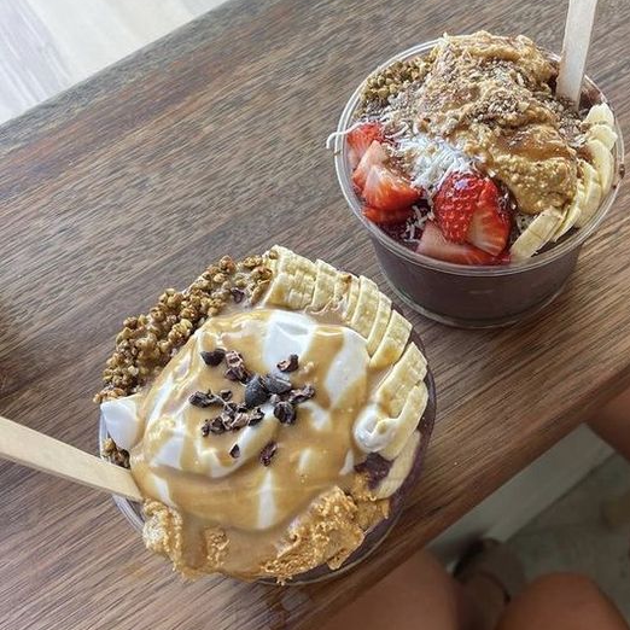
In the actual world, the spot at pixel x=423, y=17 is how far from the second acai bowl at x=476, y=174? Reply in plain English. The distance from the spot at pixel x=423, y=17 to the second acai bowl at x=476, y=174 is 0.160 meters.
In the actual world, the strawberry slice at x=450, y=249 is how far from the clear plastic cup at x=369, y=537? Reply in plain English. The distance from the strawberry slice at x=450, y=249 to the clear plastic cup at x=369, y=537 is 0.121 meters.
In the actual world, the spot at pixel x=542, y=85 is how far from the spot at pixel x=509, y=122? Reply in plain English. The distance from the spot at pixel x=542, y=85 to the spot at pixel x=509, y=122 is 0.042 meters.
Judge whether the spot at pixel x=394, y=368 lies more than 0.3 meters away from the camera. Yes.
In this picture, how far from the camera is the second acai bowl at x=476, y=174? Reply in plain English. By my estimate, the second acai bowl at x=476, y=174 is 0.515 meters from the camera.
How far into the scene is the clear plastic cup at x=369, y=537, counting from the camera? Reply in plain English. Measured from the camera, the clear plastic cup at x=369, y=537 is 0.511 meters away.
